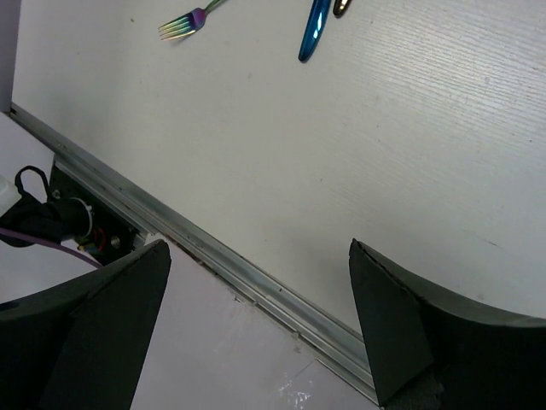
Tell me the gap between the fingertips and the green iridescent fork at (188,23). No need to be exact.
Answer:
36 centimetres
